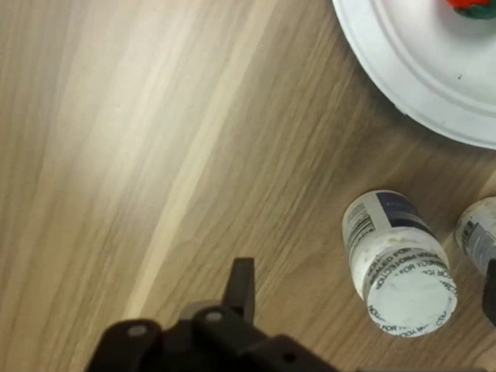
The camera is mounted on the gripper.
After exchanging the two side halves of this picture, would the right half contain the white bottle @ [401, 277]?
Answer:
no
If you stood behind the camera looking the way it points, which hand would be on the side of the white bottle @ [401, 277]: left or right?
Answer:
right
